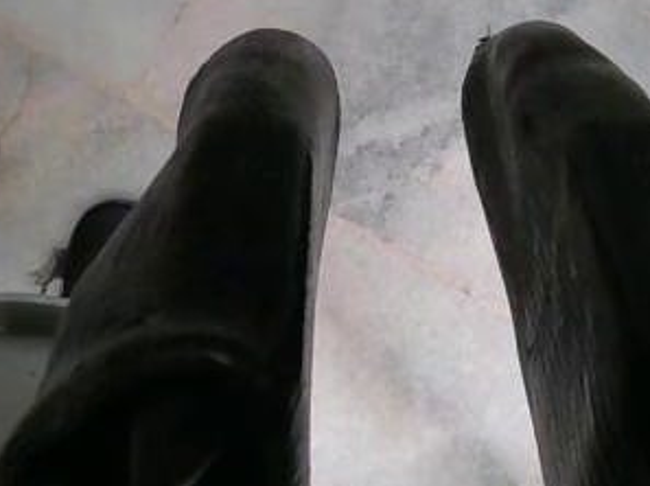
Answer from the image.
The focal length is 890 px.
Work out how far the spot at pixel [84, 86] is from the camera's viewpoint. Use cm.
The camera is 61.4cm from the spot at pixel [84, 86].
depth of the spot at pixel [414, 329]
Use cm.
About 66.4cm from the camera.
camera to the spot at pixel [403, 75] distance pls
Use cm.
It's about 63.1cm away.
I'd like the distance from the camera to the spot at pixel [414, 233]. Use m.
The depth is 0.651m.
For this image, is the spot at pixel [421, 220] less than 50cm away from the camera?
no
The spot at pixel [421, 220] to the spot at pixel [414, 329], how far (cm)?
Just about 8.2cm.
